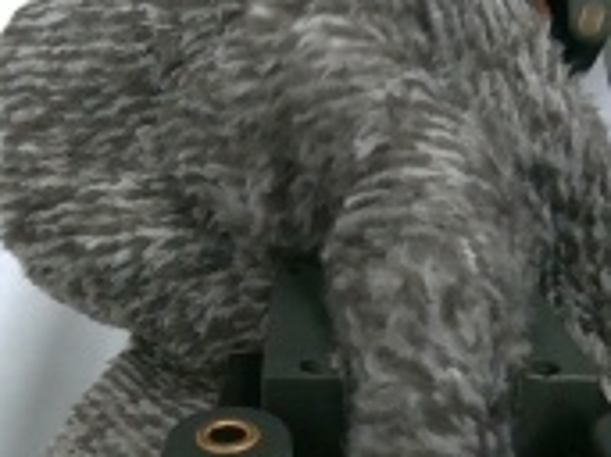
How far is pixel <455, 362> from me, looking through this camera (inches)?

3.0 in

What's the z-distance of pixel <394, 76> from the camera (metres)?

0.089 m

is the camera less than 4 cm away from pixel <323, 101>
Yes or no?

No

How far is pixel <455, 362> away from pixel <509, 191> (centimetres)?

2.5 cm

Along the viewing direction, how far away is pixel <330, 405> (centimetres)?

7.7 cm

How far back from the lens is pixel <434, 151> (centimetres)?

8.4 cm

